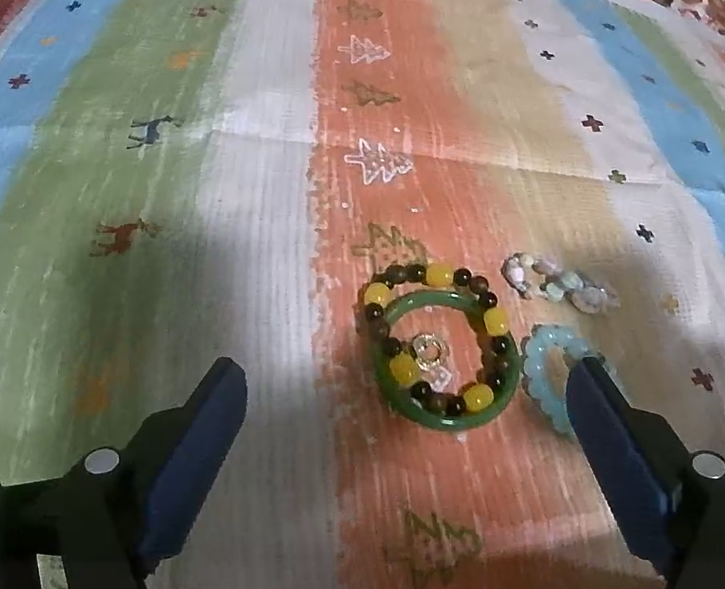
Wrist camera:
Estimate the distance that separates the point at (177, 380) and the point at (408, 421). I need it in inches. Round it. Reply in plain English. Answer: Roughly 4 in in a straight line.
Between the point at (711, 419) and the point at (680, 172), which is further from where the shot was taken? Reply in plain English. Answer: The point at (680, 172) is deeper.
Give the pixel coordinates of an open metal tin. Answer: I don't see the open metal tin anywhere in the frame.
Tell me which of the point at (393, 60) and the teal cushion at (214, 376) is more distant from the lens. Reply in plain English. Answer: This photo doesn't show any teal cushion.
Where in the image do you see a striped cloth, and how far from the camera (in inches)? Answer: (158, 192), 10 in
